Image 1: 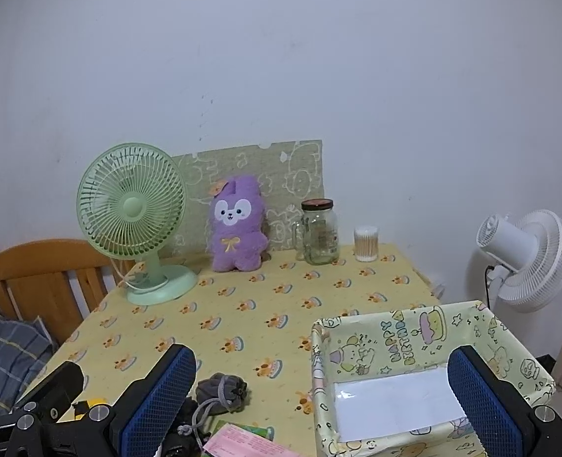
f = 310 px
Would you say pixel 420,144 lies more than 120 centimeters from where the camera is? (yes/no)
no
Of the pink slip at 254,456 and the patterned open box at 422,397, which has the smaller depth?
The pink slip, I think.
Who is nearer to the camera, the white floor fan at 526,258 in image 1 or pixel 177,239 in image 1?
Going with the white floor fan at 526,258 in image 1.
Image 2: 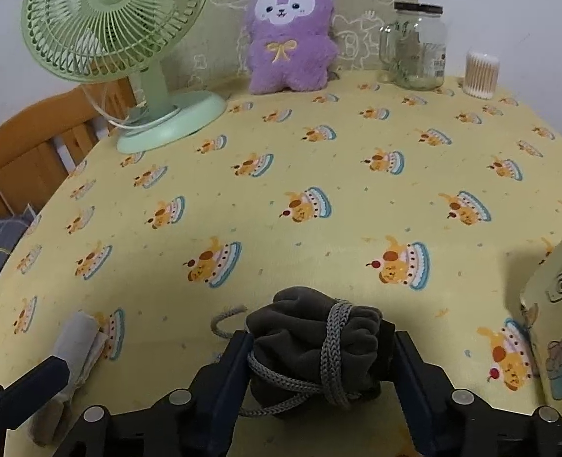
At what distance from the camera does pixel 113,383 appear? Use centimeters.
The depth is 13.7 centimeters.
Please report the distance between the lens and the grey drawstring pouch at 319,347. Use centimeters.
I'd estimate 10.2 centimeters.
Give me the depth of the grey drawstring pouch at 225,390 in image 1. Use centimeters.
It's roughly 29.3 centimeters from the lens.
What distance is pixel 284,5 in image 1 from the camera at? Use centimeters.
Around 62.8 centimeters.
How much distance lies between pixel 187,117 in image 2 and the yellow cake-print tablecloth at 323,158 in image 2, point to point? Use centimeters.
That's roughly 21.6 centimeters.
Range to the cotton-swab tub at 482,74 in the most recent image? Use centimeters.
Roughly 34.6 centimeters.
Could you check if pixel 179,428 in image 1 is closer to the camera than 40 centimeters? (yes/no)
yes
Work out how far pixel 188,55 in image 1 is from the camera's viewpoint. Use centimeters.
Roughly 67.1 centimeters.
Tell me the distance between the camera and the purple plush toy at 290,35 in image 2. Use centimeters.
The purple plush toy at 290,35 in image 2 sits about 37.2 centimeters away.
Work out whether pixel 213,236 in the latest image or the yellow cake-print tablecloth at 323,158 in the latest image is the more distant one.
The yellow cake-print tablecloth at 323,158 in the latest image is further away.
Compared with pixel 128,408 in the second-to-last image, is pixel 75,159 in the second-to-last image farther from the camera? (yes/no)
yes
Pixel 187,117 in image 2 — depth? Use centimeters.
37.5 centimeters, roughly.
